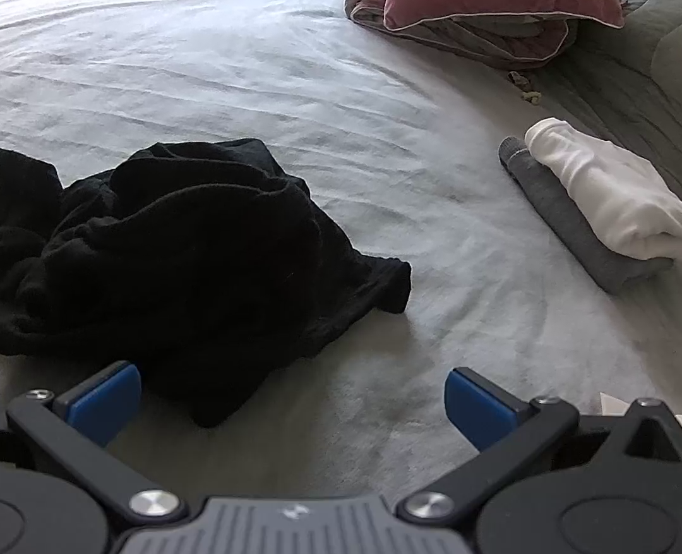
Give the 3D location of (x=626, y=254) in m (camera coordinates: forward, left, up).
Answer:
(0.367, -0.258, 0.017)

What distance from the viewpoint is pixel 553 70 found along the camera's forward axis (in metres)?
0.88

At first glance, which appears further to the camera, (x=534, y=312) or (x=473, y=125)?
(x=473, y=125)

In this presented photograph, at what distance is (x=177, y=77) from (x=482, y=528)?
510mm

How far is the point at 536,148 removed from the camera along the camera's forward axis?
43.4 cm

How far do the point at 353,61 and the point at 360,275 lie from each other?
0.46 meters

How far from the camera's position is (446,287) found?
0.33 meters

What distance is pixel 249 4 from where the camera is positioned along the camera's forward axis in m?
0.74

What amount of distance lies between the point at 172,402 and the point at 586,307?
337 millimetres

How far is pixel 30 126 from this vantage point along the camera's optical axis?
0.33 meters

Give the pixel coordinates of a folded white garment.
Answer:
[611,189]

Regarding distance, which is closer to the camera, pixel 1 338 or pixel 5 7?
pixel 1 338

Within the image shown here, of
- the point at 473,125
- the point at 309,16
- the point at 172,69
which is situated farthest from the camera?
the point at 309,16

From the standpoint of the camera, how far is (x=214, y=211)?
190mm

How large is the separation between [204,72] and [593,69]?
0.76m

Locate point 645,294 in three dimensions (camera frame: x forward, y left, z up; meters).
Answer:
(0.412, -0.317, -0.022)

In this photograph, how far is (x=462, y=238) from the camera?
387 millimetres

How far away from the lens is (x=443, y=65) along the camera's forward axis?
0.75 meters
